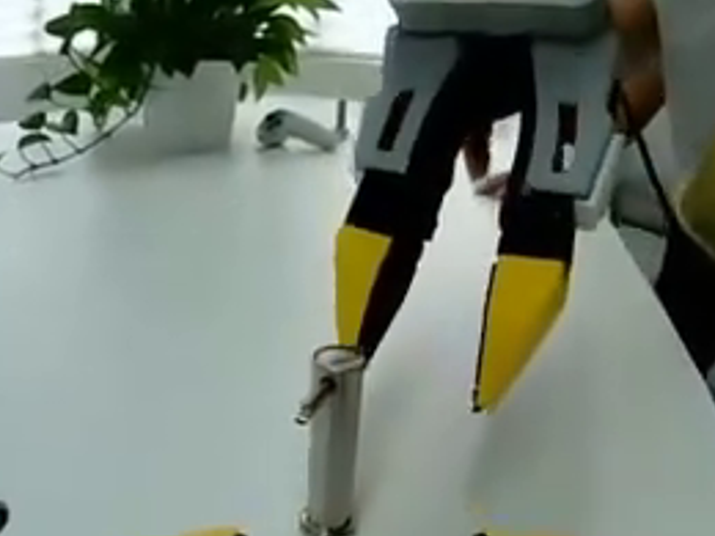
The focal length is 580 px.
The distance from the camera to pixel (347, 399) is one hundred forty-eight millimetres.
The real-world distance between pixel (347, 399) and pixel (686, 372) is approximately two hundred twenty-eight millimetres.
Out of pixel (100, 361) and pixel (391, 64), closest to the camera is pixel (391, 64).
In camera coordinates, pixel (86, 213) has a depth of four hundred seventy-five millimetres.
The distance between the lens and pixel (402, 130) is two hundred millimetres.
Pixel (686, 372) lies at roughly two hundred eighty-one millimetres from the camera.
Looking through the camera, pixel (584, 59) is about one hundred eighty-one millimetres away.
